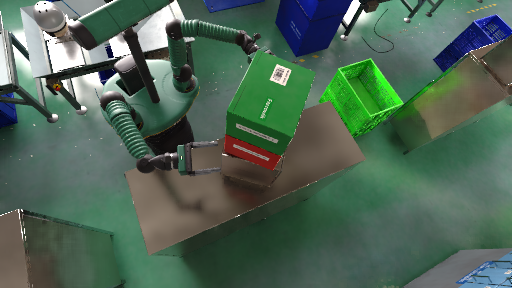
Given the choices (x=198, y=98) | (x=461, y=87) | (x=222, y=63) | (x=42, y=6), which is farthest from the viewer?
(x=222, y=63)

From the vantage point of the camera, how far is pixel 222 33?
48.98 inches

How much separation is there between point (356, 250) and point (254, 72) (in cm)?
239.7

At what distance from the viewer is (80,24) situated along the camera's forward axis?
2.823ft

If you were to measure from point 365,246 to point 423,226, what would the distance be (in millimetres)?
732

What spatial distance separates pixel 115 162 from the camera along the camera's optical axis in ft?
8.894

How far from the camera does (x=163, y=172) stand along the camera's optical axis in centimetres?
146.0

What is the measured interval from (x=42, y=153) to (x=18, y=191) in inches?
15.73

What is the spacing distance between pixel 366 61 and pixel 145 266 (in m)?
3.014

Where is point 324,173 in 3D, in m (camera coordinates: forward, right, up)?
(1.581, 0.410, -0.177)

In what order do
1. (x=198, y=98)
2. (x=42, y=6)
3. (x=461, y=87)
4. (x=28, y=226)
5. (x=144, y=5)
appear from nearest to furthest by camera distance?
1. (x=144, y=5)
2. (x=28, y=226)
3. (x=42, y=6)
4. (x=461, y=87)
5. (x=198, y=98)

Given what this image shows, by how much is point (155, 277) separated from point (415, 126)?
3045 millimetres

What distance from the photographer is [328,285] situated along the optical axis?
2.510 metres

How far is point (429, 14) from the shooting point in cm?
428.0

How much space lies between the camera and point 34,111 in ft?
9.234

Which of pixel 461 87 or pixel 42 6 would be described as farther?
pixel 461 87

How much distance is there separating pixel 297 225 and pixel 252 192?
1409mm

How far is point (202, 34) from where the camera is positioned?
123.3cm

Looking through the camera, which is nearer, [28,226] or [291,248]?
[28,226]

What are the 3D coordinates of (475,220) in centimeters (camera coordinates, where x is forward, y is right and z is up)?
(297.0, 246.8, -86.0)

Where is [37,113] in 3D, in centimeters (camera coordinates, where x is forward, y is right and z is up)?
(281.0, -232.4, 32.4)

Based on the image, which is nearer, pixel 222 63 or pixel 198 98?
pixel 198 98

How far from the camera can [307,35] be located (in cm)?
325.2
